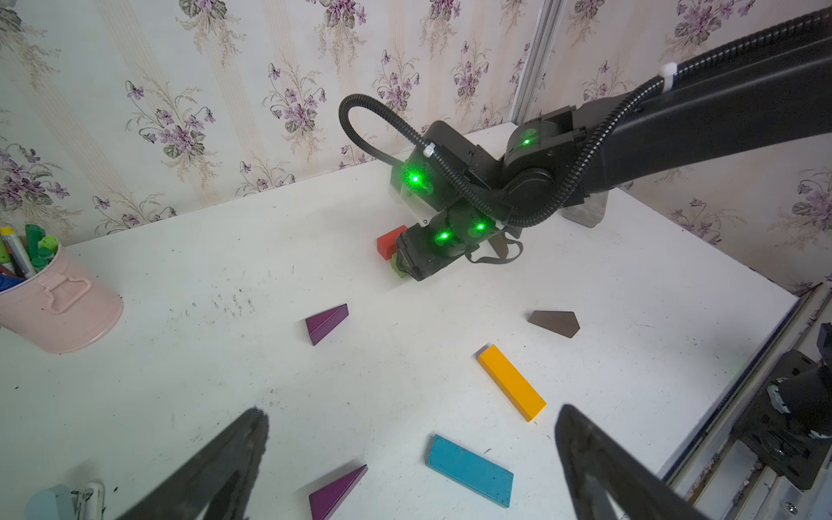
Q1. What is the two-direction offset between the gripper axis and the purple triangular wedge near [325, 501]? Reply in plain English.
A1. It needs 8.2cm left and 23.3cm down.

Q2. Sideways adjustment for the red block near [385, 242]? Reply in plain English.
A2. Looks like 4.3cm left.

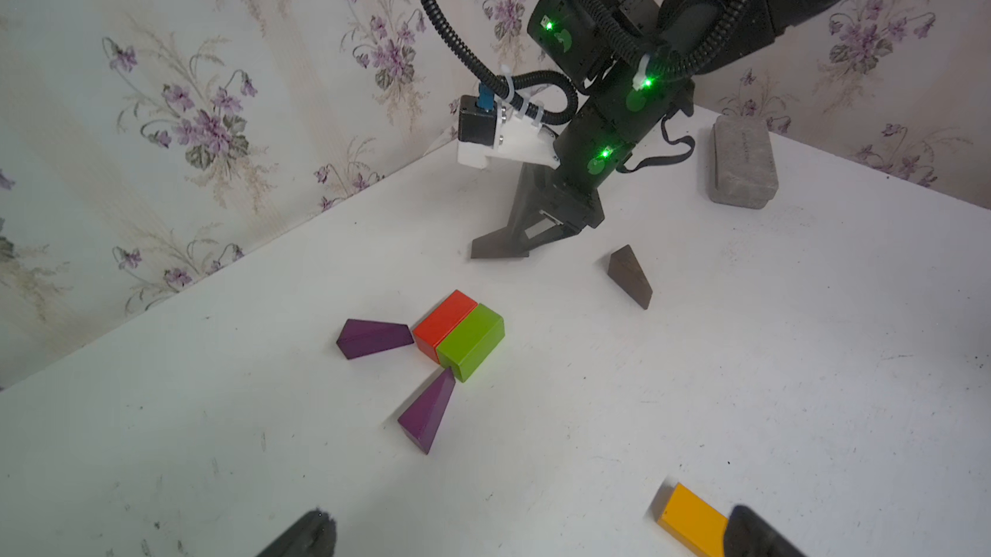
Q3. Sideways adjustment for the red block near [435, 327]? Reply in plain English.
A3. Looks like 8.5cm left.

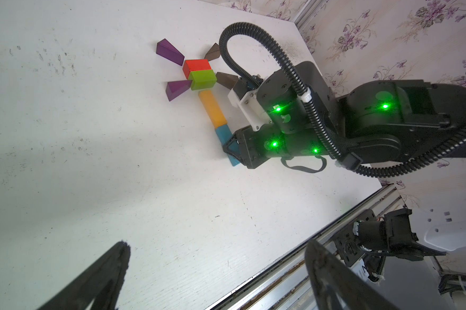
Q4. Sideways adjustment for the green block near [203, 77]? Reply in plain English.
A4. Looks like 3.2cm left.

